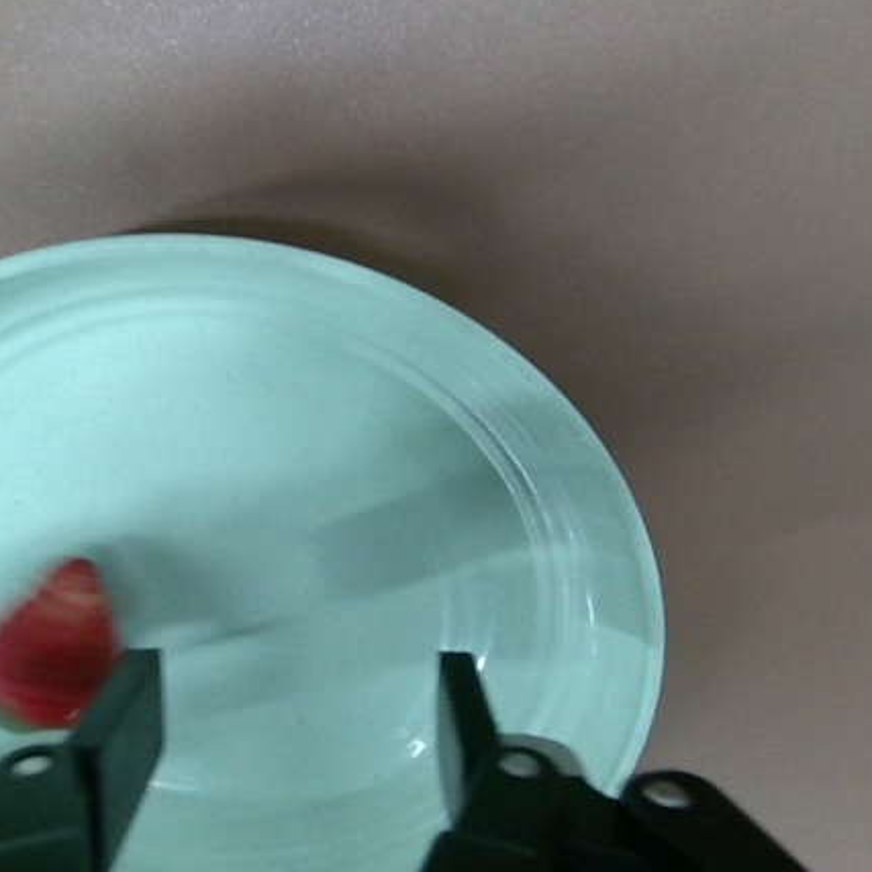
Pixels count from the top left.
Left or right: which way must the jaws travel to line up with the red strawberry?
left
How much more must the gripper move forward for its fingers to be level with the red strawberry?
19 millimetres
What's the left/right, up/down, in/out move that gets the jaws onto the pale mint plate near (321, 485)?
5 millimetres to the right, then 40 millimetres up, then 14 millimetres forward
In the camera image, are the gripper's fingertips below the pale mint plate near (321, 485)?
yes
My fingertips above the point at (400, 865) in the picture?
yes
